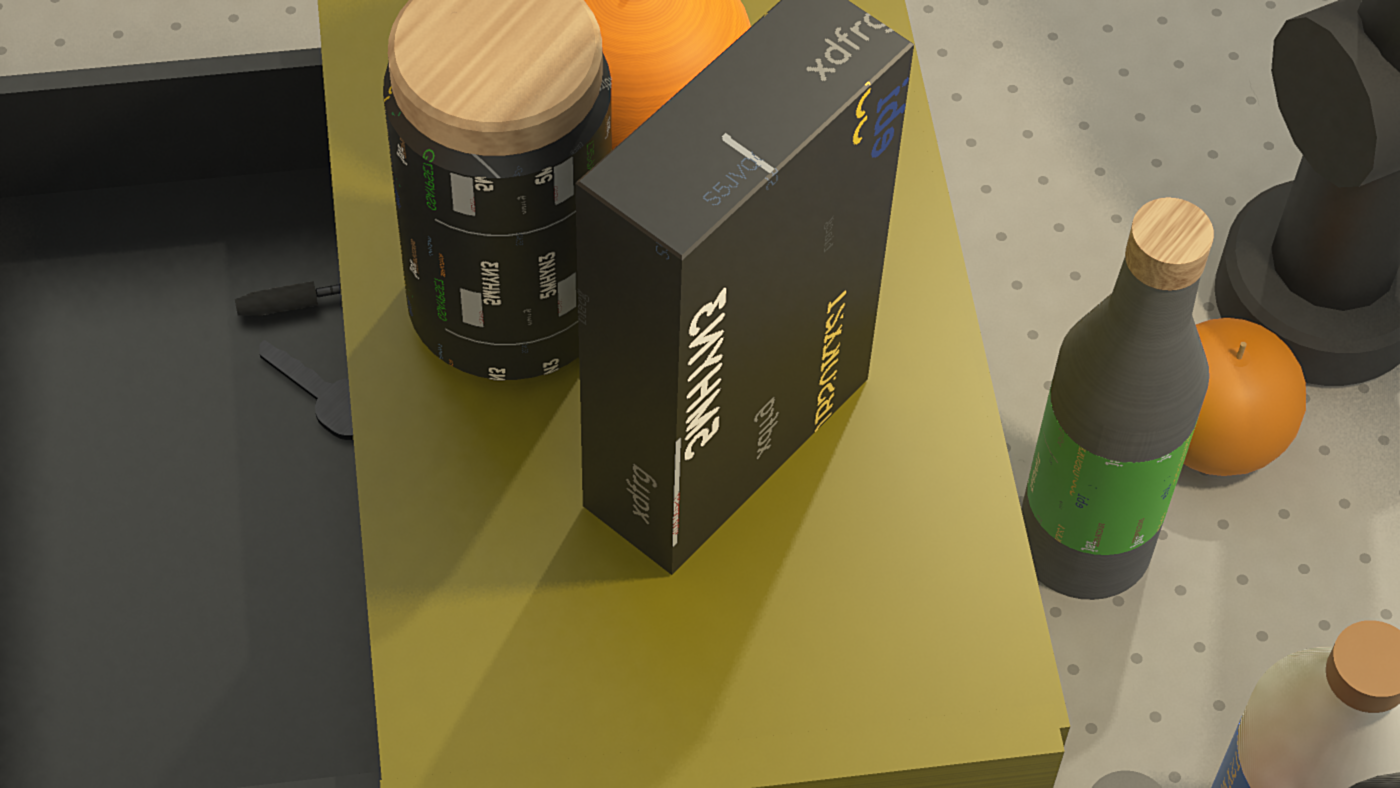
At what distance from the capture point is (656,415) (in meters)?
0.79

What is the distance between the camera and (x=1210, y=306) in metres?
1.29

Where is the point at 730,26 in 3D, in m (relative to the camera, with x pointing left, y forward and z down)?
(-0.010, 0.901, -0.118)

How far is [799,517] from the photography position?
87.5 cm

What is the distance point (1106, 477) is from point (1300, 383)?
0.14 m

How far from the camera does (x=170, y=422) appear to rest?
3.270 ft

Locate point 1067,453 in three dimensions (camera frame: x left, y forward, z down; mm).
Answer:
(-148, 1124, 24)

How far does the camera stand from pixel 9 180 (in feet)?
3.41

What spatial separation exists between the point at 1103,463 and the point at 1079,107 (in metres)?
0.29

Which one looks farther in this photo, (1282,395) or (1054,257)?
(1054,257)

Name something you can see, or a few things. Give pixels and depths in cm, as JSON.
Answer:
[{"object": "box", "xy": [735, 270], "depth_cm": 75.3}, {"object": "key", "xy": [315, 386], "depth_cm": 100.3}]

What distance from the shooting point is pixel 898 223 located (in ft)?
3.07

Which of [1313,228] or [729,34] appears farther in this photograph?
[1313,228]

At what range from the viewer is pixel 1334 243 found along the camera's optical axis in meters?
1.21

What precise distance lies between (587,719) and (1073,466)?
35.1 centimetres

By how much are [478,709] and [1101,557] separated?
1.352 ft

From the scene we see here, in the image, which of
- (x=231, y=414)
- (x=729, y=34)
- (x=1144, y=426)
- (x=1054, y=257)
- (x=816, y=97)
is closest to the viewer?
(x=816, y=97)

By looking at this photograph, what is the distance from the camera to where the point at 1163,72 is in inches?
53.69
